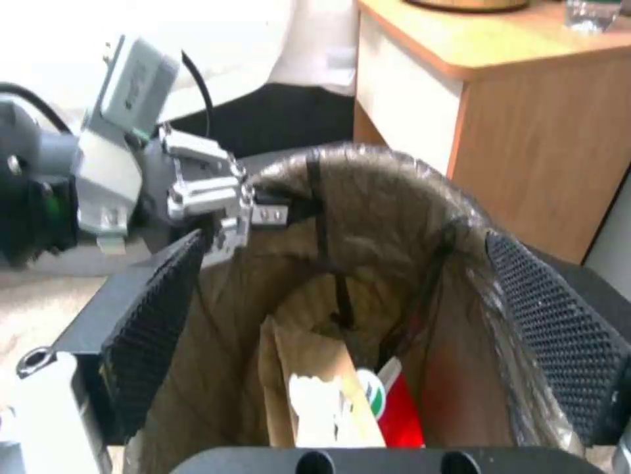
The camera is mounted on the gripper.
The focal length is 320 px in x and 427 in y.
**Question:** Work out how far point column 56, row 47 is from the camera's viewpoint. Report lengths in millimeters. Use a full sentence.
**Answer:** The camera sees point column 56, row 47 at a depth of 496 millimeters.

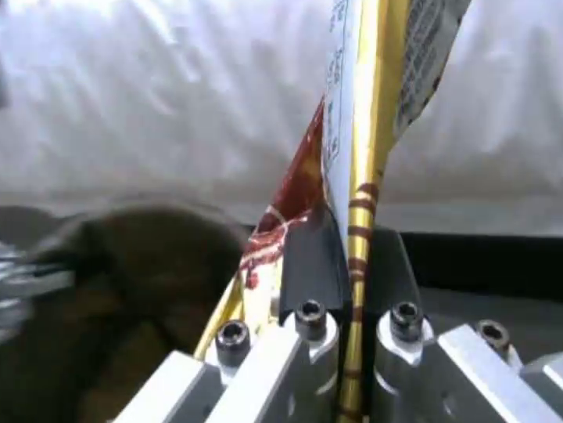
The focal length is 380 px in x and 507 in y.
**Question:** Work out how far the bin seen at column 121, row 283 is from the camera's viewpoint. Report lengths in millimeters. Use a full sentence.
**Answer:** The camera sees the bin seen at column 121, row 283 at a depth of 331 millimeters.

